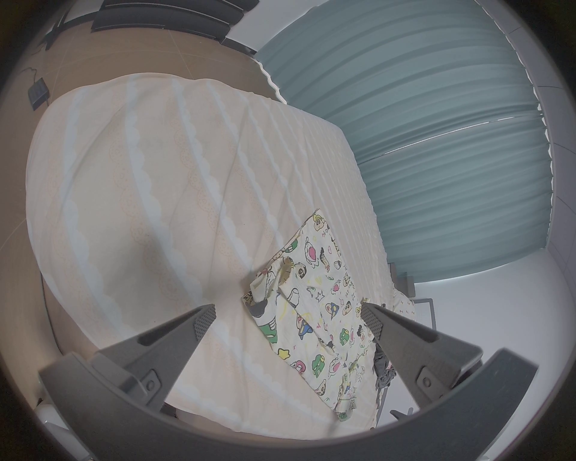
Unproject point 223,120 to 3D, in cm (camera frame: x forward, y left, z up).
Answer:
(21.4, 10.6, 18.2)

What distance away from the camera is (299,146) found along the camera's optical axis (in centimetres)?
40.1

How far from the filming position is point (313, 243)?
33.8cm

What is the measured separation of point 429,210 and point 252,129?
171.2 centimetres

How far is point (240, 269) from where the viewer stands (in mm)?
186

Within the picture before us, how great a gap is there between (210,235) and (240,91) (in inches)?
13.13

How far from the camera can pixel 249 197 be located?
0.741 feet

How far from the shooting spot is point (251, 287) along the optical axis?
16.3 centimetres

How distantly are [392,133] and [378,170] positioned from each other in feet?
1.215

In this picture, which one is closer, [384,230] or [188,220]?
[188,220]

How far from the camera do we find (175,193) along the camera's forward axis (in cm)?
14.2

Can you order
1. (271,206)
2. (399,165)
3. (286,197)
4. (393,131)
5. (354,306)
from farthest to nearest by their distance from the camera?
1. (399,165)
2. (393,131)
3. (354,306)
4. (286,197)
5. (271,206)

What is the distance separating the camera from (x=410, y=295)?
1.461m

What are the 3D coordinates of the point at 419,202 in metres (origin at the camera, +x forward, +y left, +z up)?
(1.202, -1.266, 0.268)

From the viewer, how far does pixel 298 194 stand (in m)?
0.337

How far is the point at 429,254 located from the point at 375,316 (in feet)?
6.831

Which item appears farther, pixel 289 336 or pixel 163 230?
pixel 289 336

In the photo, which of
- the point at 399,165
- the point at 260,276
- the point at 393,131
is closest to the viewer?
the point at 260,276

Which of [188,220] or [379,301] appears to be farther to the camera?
[379,301]

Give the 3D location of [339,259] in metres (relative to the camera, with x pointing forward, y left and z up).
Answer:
(0.423, -0.148, -0.082)

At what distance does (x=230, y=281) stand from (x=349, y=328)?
0.402m

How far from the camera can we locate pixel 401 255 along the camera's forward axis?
1.559m

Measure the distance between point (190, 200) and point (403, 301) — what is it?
6.066ft
